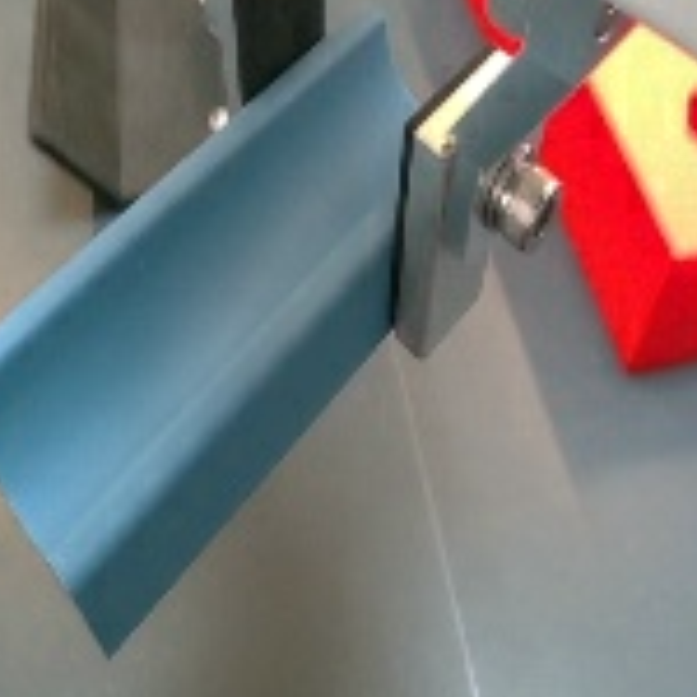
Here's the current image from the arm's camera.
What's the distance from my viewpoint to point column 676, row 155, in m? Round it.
0.26

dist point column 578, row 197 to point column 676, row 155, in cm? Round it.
4

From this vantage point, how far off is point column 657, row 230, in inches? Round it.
10

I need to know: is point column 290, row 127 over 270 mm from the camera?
No

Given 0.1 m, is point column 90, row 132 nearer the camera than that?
No

